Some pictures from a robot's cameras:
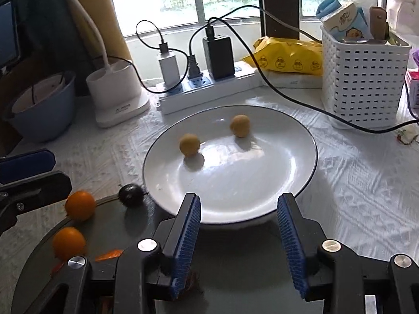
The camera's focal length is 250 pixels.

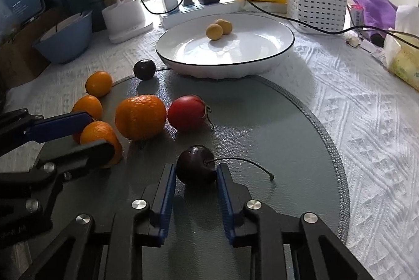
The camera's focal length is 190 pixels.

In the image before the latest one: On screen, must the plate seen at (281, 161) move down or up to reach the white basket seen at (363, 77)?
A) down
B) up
B
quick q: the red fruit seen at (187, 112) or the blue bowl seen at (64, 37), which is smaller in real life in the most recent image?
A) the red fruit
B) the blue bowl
A
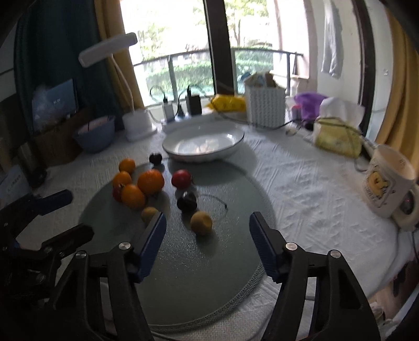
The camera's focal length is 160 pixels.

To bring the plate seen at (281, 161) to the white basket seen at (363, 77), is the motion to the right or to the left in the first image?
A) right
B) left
A
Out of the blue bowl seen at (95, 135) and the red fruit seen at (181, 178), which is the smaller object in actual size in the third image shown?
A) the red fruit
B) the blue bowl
A
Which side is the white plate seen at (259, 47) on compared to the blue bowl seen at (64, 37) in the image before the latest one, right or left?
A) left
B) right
B
